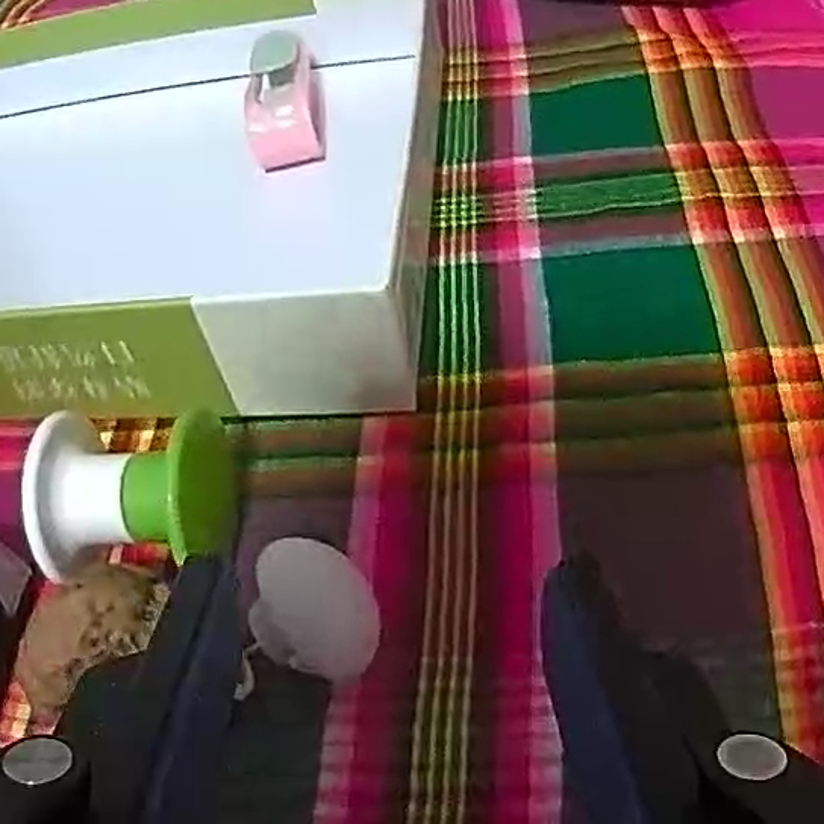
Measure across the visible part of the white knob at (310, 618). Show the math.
True size ≈ 2.1 cm
Opposite edges: (295, 669), (334, 546)
Size in the image = √((334 − 295)² + (669 − 546)²) = 129 px
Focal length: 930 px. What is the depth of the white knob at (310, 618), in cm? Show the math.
Depth = focal length × true size ÷ size in the image = 930 × 2.1 ÷ 129 = 15.1 cm
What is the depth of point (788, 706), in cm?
13.4
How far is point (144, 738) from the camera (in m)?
0.081
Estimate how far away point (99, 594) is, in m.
0.141
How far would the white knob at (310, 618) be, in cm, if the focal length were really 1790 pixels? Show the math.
Depth = focal length × true size ÷ size in the image = 1790 × 2.1 ÷ 129 = 29.1 cm
